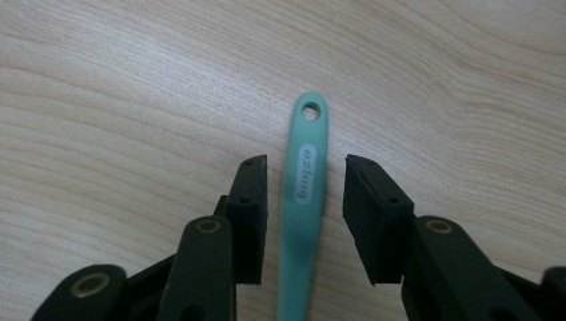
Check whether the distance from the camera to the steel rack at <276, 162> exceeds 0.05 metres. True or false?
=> no steel rack in this image
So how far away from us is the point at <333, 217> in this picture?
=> approx. 0.128 metres
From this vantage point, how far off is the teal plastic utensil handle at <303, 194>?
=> approx. 0.121 metres
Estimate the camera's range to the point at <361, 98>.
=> approx. 0.128 metres
